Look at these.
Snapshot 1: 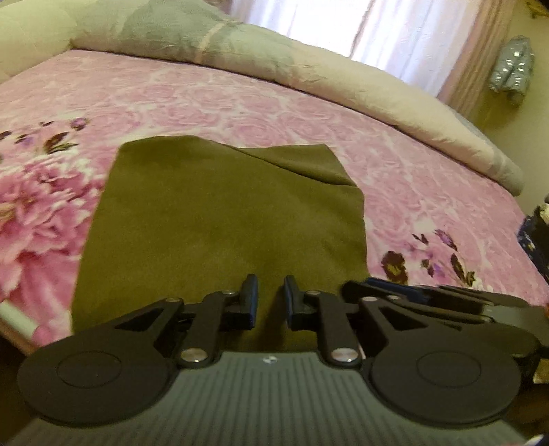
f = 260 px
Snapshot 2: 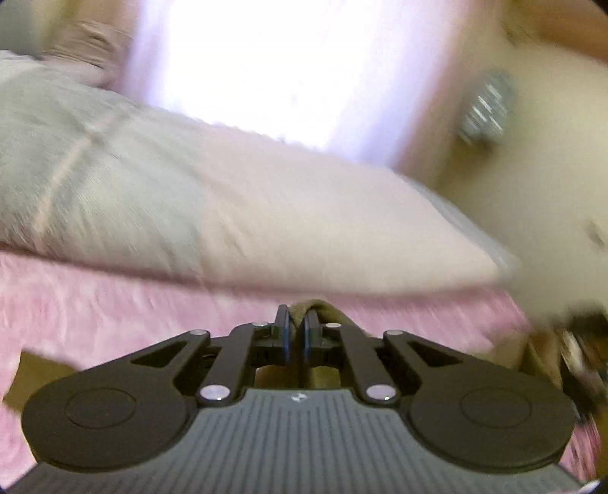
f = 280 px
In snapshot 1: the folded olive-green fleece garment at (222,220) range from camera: 0.178 m
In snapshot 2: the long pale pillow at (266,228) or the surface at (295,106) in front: the long pale pillow at (266,228)
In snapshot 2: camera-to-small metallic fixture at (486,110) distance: 1.320 m
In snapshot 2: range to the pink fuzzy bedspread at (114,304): 0.303 m
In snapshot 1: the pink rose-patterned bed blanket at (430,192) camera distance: 0.463 m
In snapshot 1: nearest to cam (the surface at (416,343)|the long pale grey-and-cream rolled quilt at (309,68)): the surface at (416,343)
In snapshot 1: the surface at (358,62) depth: 0.971 m
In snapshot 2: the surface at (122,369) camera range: 0.062 m
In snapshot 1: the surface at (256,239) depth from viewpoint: 0.177 m
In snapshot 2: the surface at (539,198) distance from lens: 1.342 m
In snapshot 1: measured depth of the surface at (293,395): 0.047 m
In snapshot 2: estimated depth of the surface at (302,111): 1.340 m
